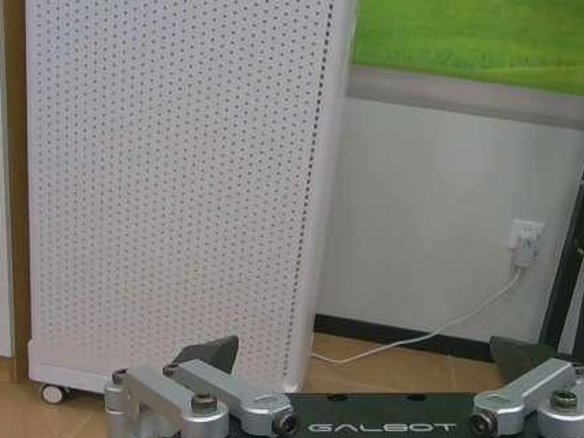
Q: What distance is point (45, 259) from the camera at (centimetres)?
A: ~108.0 cm
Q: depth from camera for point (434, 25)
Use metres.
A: ~1.317 m
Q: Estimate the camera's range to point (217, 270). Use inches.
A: ~40.2 in
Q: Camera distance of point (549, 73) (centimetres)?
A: ~129.2 cm
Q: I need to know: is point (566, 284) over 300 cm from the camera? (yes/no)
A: No
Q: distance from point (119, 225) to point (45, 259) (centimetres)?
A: ~17.5 cm
